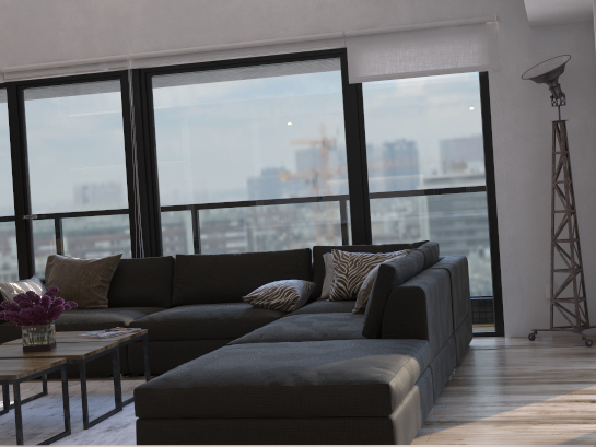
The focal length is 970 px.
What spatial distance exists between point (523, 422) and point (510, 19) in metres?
3.19

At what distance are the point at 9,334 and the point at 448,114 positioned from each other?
10.5 ft

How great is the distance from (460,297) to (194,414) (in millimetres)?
2516

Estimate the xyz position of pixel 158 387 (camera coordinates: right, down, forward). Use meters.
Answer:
(-0.53, 0.62, 3.69)

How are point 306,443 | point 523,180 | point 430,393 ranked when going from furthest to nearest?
point 523,180 > point 430,393 > point 306,443

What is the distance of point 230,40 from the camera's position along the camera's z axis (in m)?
6.91

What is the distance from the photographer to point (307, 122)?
687 cm

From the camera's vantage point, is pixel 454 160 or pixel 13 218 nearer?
pixel 454 160

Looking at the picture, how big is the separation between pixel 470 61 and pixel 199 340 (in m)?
2.58

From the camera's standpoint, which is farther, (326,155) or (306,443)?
(326,155)

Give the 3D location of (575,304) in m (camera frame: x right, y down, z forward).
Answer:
(1.73, 0.50, 6.00)

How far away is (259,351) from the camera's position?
163 inches

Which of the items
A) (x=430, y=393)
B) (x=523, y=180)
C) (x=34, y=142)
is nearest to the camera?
(x=430, y=393)

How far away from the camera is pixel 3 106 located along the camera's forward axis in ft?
24.6

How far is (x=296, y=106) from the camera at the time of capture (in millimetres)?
6888

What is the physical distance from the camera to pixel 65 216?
741 centimetres

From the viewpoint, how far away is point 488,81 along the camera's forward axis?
649 centimetres

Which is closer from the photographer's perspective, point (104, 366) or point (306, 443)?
point (306, 443)

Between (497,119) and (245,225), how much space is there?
6.38 feet

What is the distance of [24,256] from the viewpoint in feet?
24.5

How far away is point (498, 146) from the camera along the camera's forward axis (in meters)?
6.44

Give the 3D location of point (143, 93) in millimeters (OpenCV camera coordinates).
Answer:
(-1134, -959, 7160)

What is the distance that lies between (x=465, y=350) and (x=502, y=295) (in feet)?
2.65
